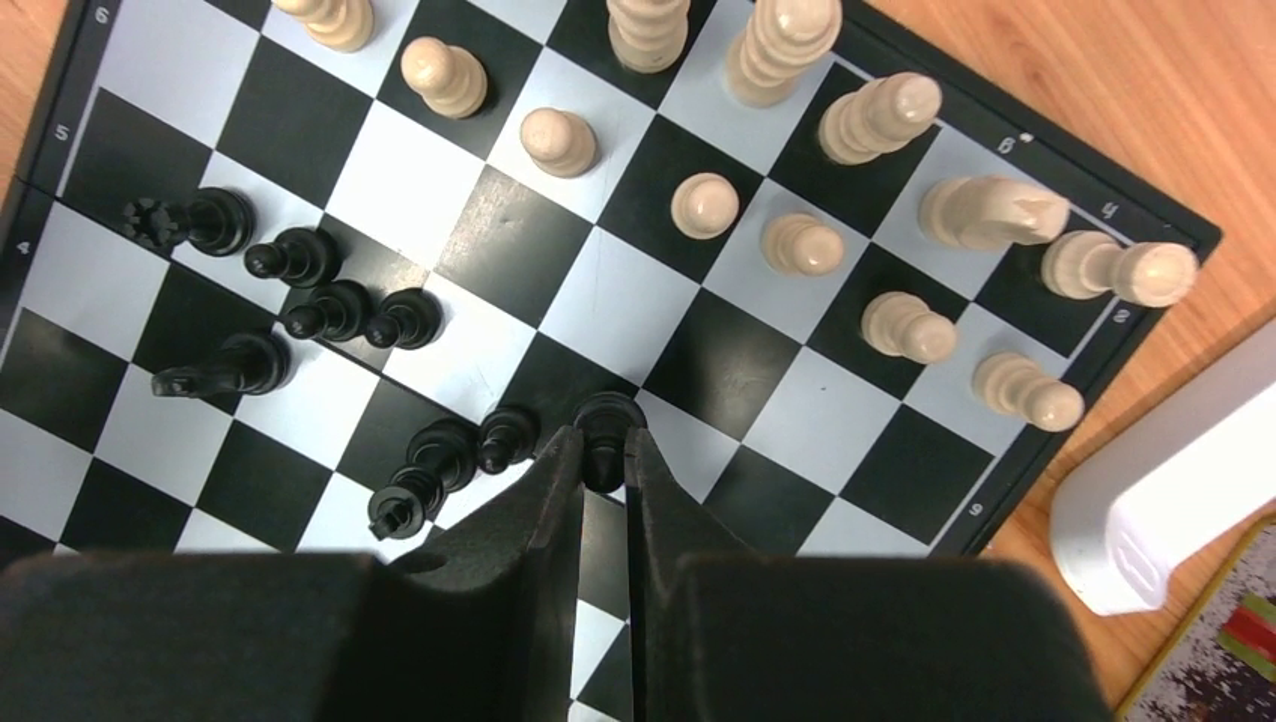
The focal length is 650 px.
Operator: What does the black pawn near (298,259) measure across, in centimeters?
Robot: Looks like 1.5cm.
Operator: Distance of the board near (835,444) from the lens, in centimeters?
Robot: Depth: 17.7cm.
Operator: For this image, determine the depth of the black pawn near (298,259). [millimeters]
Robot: About 160mm from the camera.
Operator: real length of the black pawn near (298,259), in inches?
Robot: Roughly 0.9in at its longest.
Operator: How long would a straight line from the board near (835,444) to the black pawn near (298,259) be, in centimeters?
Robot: roughly 14.8cm
